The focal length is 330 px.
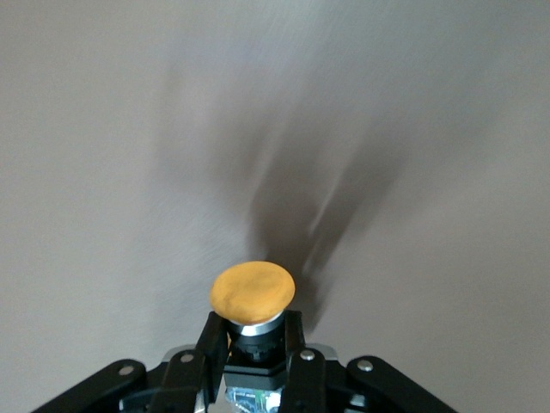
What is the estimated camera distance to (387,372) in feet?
0.34

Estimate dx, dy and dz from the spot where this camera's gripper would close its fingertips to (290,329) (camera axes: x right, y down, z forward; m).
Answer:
(0.017, -0.009, -0.025)

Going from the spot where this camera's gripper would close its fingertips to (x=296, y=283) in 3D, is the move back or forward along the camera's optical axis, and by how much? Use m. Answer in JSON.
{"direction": "forward", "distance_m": 0.033}

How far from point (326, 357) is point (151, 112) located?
140 mm

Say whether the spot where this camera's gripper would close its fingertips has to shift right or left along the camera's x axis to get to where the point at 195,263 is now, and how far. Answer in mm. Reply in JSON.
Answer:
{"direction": "left", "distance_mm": 37}

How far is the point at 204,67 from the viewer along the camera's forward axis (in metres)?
0.16

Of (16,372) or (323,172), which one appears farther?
(16,372)

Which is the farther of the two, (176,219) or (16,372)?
(16,372)

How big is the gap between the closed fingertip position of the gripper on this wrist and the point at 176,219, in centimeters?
7.4

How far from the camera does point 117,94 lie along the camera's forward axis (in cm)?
16.6

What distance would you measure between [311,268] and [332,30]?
0.12 m

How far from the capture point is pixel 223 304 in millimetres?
143

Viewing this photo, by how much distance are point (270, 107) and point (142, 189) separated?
8.3 cm

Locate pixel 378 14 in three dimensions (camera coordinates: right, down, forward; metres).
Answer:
(0.045, -0.087, 0.147)

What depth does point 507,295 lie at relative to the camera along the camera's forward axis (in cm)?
19.1

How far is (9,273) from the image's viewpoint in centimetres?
20.6

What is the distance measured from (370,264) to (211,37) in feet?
0.47

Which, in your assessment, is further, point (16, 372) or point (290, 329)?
point (16, 372)

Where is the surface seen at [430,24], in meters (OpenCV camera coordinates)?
(0.068, -0.082, 0.147)

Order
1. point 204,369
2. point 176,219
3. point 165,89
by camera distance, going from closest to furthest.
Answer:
1. point 204,369
2. point 165,89
3. point 176,219

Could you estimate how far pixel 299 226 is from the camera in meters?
0.18

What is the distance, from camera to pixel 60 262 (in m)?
0.20

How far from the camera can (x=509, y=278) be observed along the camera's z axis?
0.615 ft

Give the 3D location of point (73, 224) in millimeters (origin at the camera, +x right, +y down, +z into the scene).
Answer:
(-118, 9, 192)

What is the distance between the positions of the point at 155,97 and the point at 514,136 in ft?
0.58

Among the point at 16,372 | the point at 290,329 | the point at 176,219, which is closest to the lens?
the point at 290,329

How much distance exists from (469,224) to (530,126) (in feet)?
0.18
